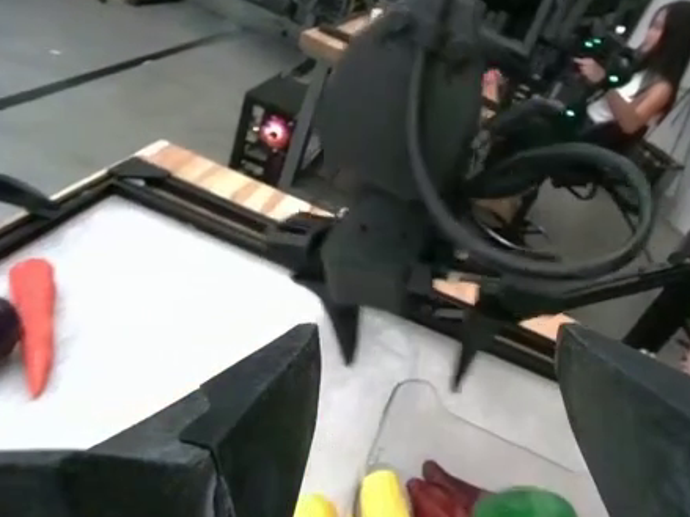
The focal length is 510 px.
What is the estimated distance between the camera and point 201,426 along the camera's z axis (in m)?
0.066

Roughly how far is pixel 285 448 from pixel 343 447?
44.6 centimetres

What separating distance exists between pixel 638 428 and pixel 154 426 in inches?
2.69

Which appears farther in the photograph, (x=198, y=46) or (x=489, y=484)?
(x=198, y=46)

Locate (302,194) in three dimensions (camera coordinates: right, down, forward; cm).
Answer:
(-17.7, -27.9, 223.7)

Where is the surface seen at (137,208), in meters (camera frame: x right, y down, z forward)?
(-0.274, -0.067, 0.704)

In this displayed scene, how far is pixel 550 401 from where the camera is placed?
0.655 meters

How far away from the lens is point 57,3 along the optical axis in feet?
12.011

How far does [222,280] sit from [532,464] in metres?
0.425

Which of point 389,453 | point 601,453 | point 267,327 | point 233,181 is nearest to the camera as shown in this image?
point 601,453

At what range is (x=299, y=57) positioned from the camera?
4696 millimetres

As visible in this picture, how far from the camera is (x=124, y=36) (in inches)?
142.69

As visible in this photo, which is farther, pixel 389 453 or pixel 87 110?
pixel 87 110

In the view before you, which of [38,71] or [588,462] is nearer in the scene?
[588,462]

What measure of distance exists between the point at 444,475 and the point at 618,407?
1.453 ft

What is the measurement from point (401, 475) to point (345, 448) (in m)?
0.061

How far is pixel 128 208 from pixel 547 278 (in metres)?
0.589

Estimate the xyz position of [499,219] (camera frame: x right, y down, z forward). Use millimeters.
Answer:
(908, -231, 2922)

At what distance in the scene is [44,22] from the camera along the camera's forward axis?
10.987 ft

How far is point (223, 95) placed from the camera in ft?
11.157

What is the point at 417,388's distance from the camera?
0.597 m

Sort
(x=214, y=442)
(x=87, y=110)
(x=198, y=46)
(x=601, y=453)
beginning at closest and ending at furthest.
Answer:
(x=214, y=442), (x=601, y=453), (x=87, y=110), (x=198, y=46)

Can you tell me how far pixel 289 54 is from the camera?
4.625 metres
